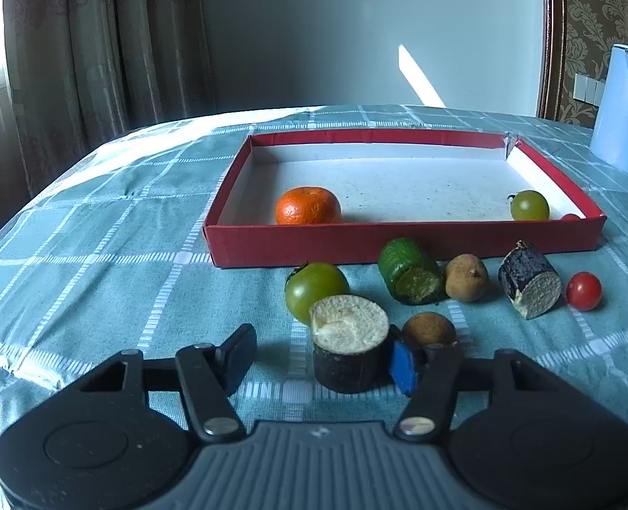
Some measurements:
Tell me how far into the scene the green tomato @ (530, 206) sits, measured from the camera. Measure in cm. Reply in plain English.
The distance between the camera and the green tomato @ (530, 206) comes out to 22.3 centimeters.
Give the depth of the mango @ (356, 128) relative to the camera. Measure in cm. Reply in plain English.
I can't answer that: there isn't a mango in the photo.
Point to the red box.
(359, 241)
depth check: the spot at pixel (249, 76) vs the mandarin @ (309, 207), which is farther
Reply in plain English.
Of the spot at pixel (249, 76) and the mandarin @ (309, 207), the one sitting further away is the spot at pixel (249, 76).
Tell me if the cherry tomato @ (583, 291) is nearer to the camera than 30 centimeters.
Yes
